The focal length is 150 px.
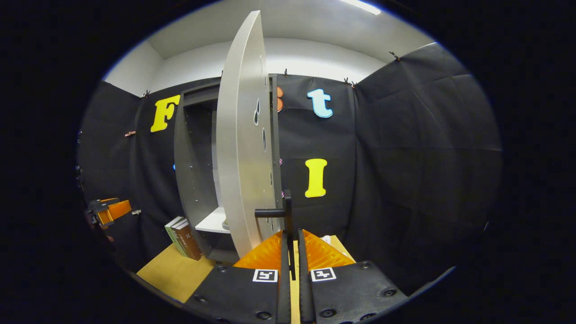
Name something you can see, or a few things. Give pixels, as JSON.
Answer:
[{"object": "thin black door handle", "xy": [286, 211]}]

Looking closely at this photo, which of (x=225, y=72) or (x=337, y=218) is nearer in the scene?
(x=225, y=72)

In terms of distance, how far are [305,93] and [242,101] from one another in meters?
1.068

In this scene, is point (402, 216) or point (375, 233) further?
point (375, 233)

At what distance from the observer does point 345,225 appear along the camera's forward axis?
4.059ft

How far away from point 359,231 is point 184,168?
1.386m

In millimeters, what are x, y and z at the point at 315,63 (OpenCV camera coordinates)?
(244, -1050, 988)

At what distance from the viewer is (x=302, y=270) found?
6.5 centimetres

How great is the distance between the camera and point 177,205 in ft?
2.014

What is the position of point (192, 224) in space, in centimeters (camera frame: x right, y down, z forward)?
(-32.8, 22.8, 37.3)

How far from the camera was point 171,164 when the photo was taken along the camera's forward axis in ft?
1.914

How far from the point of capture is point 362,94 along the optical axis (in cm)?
93.2

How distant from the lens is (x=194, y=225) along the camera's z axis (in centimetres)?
38.0

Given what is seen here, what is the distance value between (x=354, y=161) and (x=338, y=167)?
16.7 cm

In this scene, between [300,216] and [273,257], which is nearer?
[273,257]

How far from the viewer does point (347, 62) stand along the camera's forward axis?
1.029m

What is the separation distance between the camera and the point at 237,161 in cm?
9.6

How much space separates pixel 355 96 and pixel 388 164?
0.726 meters
